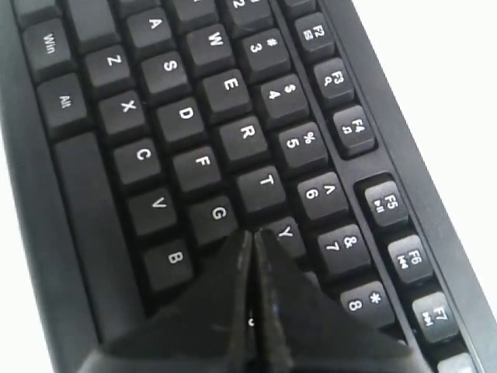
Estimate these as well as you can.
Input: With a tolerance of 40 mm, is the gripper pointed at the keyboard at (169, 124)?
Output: no
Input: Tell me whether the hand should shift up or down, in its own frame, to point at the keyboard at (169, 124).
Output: up
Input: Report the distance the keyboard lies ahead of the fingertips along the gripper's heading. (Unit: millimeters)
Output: 31 mm
